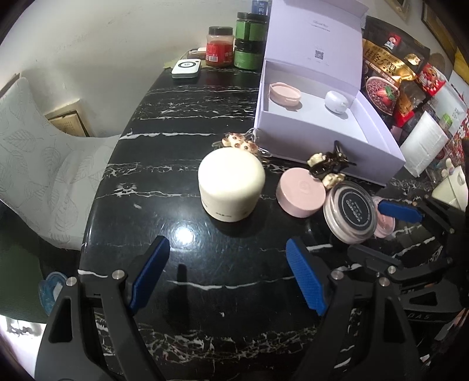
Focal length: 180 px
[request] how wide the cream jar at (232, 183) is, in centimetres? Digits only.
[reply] 5.1
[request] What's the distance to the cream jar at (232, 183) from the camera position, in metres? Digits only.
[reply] 0.130
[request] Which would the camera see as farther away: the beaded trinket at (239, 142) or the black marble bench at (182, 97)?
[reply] black marble bench
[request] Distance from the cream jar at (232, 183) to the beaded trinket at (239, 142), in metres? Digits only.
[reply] 0.054
